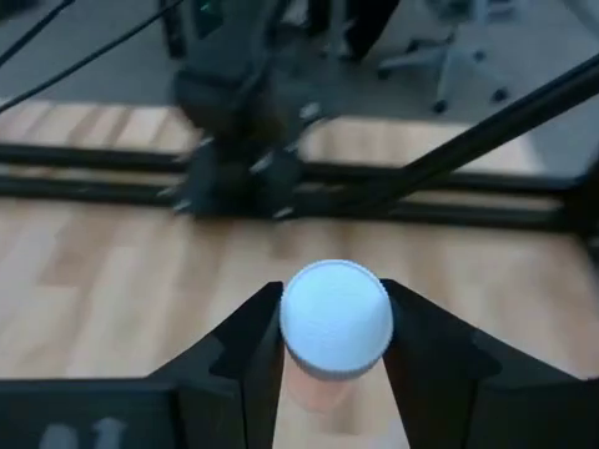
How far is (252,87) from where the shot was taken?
33.1 cm

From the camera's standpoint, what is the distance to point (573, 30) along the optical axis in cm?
255.1

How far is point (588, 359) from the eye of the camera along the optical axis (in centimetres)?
34.0

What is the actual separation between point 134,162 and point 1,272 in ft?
0.574

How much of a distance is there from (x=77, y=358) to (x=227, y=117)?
23.6 centimetres

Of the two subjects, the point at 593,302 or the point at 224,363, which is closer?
the point at 224,363

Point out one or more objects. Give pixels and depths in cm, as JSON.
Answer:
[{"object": "medicine bottle", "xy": [336, 322], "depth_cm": 8.5}]

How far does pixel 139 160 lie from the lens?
0.471 metres

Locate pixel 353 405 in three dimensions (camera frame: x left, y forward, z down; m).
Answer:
(-0.042, 0.310, 0.140)

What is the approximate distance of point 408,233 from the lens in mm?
428

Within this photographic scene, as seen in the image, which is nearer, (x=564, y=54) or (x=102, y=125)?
(x=102, y=125)

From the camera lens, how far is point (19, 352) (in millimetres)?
329

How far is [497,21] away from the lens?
8.592 ft

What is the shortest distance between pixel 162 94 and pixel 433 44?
1.531 metres

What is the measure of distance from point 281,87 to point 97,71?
7.245ft

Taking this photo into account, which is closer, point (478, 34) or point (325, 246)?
point (325, 246)

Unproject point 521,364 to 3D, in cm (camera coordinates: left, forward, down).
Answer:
(-3.4, 6.1, 2.1)

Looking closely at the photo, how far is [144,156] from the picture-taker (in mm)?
476
